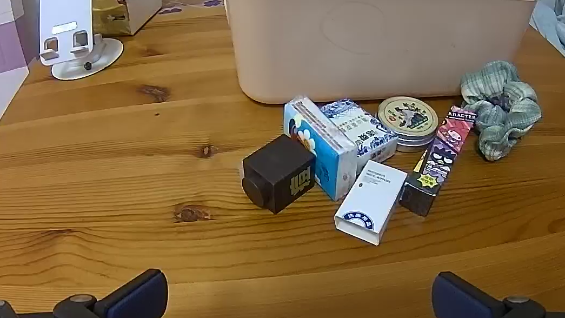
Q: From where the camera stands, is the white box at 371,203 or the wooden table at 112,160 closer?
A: white box
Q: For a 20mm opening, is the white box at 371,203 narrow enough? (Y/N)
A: N.
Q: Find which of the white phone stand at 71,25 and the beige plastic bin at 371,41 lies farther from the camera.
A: white phone stand
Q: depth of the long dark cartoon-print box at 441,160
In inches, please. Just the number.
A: 11
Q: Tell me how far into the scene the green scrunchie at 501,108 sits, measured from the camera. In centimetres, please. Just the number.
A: 32
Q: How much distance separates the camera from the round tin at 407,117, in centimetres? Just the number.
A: 33
